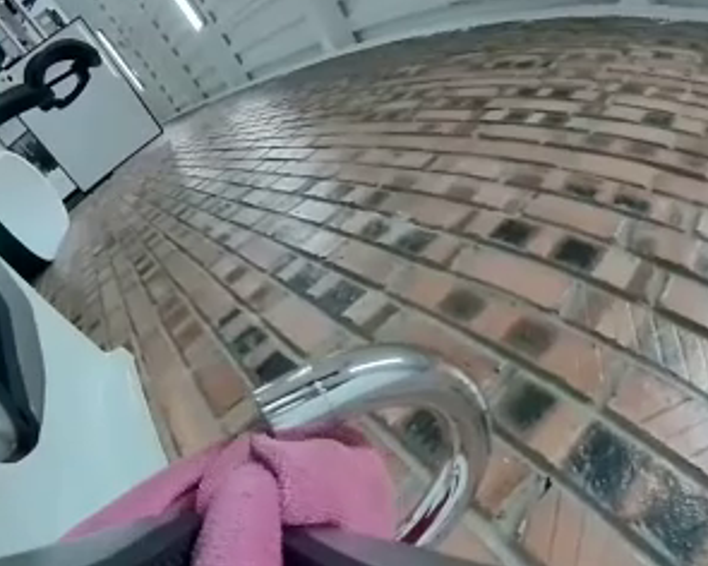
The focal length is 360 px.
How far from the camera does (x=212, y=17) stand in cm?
308.8

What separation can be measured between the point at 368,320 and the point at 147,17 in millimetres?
5395

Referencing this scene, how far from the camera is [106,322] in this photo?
66.3 centimetres

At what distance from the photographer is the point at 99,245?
118.8 cm

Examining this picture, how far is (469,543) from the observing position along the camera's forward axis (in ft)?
0.727

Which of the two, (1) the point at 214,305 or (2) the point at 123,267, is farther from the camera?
(2) the point at 123,267

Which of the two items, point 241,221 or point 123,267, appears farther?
point 123,267

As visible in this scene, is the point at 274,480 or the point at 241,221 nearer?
the point at 274,480

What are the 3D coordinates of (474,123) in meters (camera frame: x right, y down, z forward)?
(0.233, -0.297, 0.692)

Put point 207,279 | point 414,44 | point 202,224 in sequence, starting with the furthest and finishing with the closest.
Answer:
1. point 414,44
2. point 202,224
3. point 207,279

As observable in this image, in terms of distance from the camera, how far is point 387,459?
0.287 metres

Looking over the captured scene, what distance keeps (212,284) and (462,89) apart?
2.367ft

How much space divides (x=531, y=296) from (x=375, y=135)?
0.573 m

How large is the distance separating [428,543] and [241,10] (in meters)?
3.791

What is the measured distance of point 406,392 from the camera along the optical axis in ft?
0.425

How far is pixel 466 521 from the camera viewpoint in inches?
9.19

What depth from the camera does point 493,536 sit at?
221 millimetres

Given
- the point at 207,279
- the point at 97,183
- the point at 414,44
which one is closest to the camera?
the point at 207,279

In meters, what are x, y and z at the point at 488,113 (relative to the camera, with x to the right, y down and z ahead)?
(0.266, -0.321, 0.701)

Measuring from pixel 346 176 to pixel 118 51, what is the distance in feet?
18.974

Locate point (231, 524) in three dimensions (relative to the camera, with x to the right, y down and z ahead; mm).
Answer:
(-30, 66, 81)

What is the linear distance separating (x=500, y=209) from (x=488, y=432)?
14.86 inches

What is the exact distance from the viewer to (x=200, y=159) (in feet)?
4.705
